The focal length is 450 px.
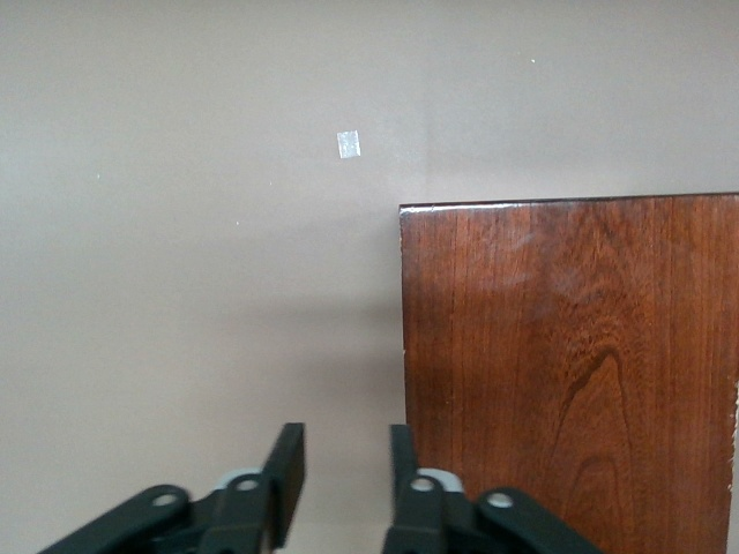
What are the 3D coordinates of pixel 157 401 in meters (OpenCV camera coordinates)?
(-0.288, 0.159, 0.593)

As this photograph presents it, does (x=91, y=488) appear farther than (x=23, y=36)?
Yes

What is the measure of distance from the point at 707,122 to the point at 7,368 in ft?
3.035

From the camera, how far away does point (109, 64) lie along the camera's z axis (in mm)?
525

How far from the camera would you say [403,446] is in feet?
0.474

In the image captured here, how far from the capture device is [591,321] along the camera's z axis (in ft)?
1.099

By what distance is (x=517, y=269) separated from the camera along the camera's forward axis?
332mm

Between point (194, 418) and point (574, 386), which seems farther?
point (194, 418)

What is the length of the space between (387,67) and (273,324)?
33.7 centimetres

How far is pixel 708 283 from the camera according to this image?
1.070 ft

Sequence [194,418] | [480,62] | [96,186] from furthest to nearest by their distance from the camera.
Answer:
[194,418] → [96,186] → [480,62]

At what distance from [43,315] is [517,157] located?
63.5 centimetres

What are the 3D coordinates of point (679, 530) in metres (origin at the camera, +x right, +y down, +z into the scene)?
(0.246, 0.199, 0.356)

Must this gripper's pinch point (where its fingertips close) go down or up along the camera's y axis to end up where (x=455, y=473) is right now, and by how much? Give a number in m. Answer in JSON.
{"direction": "down", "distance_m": 0.092}

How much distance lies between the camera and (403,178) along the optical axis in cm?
52.9

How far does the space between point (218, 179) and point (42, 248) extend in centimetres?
25.2

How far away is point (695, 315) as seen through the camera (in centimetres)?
33.0

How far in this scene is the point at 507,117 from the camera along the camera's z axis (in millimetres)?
512

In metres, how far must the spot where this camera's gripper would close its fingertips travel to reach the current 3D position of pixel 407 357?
0.186

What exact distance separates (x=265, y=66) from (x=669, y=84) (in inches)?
18.04

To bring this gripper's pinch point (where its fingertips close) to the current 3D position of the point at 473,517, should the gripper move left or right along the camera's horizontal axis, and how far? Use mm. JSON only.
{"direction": "right", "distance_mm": 35}

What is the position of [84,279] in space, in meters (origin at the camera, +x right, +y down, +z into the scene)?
(-0.372, -0.003, 0.572)

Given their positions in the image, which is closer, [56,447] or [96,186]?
[96,186]

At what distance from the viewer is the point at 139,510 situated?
0.343 ft

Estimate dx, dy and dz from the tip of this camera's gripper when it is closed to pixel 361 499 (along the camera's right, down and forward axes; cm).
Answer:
(-0.5, 22.9, 43.4)

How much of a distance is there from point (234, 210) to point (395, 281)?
21.4 centimetres

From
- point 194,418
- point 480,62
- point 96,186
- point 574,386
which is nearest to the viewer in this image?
point 574,386
